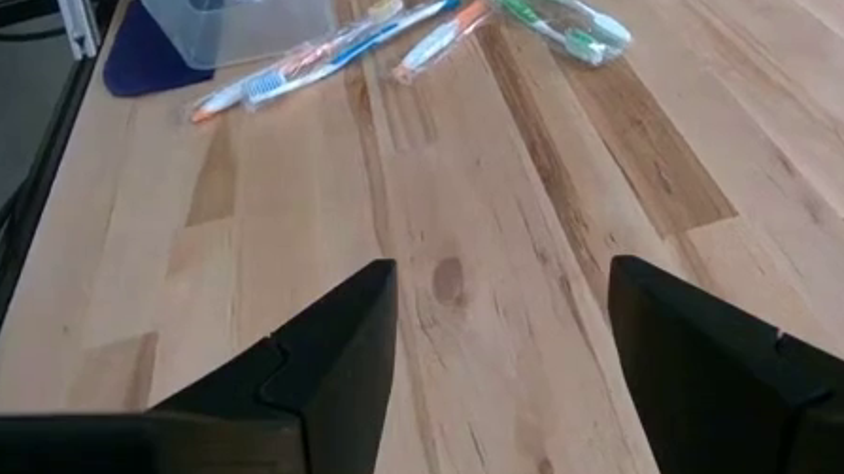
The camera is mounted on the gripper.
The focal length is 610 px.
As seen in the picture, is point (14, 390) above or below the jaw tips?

below

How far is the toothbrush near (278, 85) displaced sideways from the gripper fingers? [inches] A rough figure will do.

left 6

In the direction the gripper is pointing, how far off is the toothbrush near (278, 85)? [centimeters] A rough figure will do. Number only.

35

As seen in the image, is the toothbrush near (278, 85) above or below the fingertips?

above

